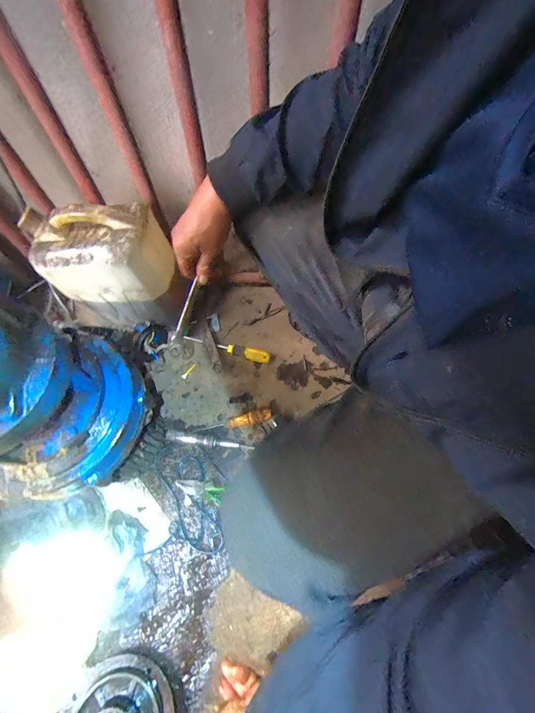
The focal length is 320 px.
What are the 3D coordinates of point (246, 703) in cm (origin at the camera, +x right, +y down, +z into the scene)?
(-2.3, 39.5, 36.0)

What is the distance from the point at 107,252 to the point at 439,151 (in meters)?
0.57

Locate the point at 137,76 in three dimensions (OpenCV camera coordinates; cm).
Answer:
(-23.8, -51.1, 57.7)

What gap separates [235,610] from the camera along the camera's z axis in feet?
1.93

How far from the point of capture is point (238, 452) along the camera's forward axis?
28.08 inches

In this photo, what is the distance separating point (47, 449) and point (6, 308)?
0.628ft

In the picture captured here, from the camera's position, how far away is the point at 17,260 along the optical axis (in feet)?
3.14

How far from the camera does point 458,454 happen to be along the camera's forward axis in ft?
0.63

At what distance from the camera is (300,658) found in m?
0.31

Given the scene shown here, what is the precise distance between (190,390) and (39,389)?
0.45m

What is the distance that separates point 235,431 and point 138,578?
333 millimetres

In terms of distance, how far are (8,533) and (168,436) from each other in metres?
0.34

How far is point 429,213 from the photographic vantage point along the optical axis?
0.758 ft

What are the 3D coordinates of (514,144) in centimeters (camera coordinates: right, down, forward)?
(12.4, -10.6, 15.8)

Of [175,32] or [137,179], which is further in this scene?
[137,179]

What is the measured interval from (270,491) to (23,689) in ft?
2.09

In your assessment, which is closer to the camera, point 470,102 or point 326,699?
point 470,102

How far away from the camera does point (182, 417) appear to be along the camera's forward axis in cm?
75.6

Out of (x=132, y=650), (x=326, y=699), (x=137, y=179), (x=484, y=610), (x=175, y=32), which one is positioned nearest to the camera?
(x=484, y=610)

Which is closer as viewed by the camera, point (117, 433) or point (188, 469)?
point (117, 433)

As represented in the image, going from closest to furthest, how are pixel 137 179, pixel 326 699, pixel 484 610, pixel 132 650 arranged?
pixel 484 610, pixel 326 699, pixel 132 650, pixel 137 179

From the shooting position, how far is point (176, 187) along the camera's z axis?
0.84 metres

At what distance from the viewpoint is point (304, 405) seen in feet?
2.49
